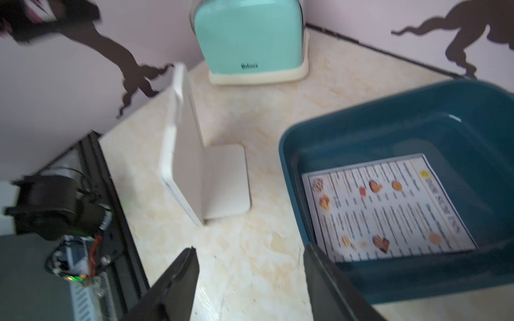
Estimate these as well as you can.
If the robot shifts sideways to the camera's right, does it go away from or toward the white printed paper menu?

toward

Which vertical edge of the picture, right or left, is furthest from the dark teal plastic tub at pixel [450, 121]?

left

